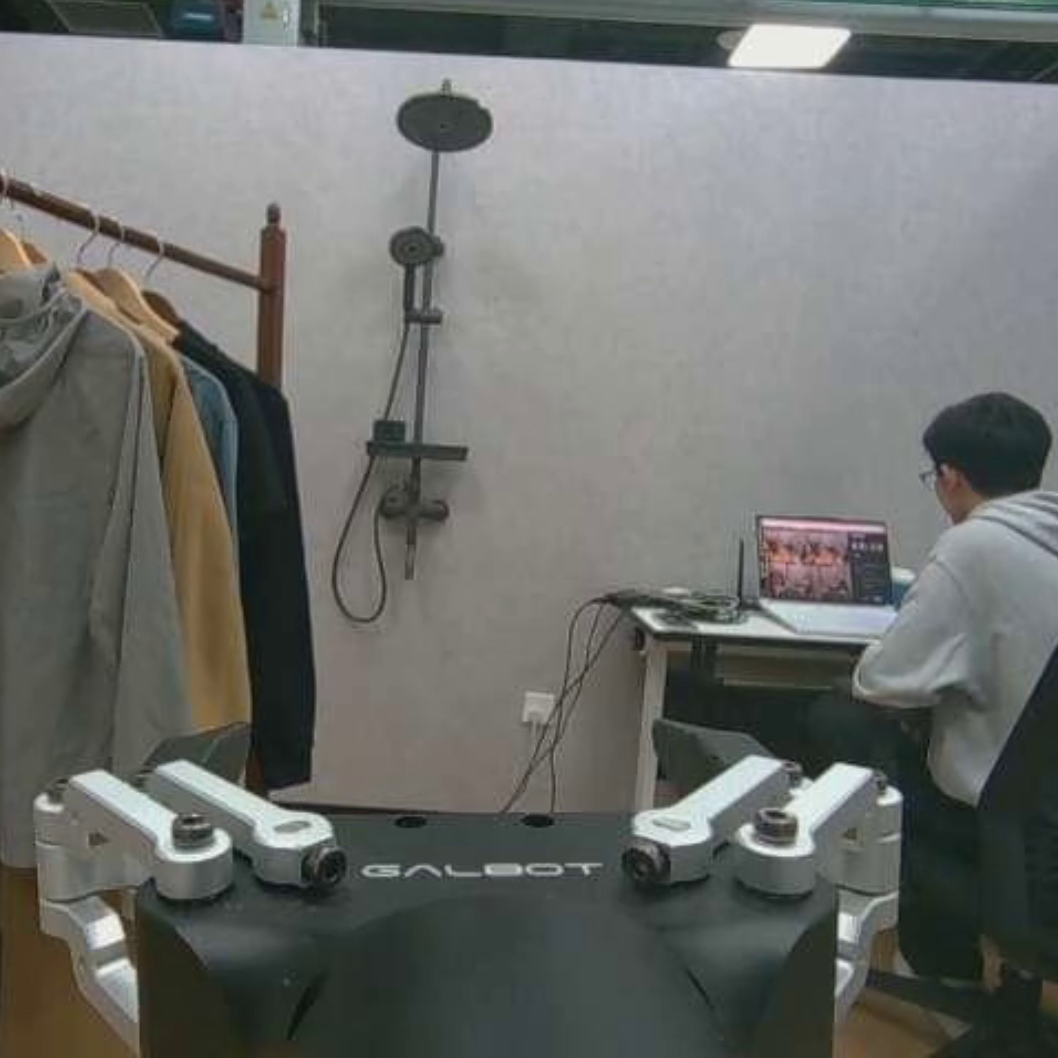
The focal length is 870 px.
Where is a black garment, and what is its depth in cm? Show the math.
Pixel: (268, 503)
Opposite edges: (228, 358), (309, 775)
Size in pixels = sqrt((309 - 228)^2 + (775 - 358)^2) = 425 px
Actual size ≈ 63.5 cm
Distance = focal length * actual size / size in pixels = 870 * 63.5 / 425 = 130.0 cm
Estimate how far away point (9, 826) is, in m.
1.008
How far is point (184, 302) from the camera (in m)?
2.387
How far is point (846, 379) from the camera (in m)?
2.391
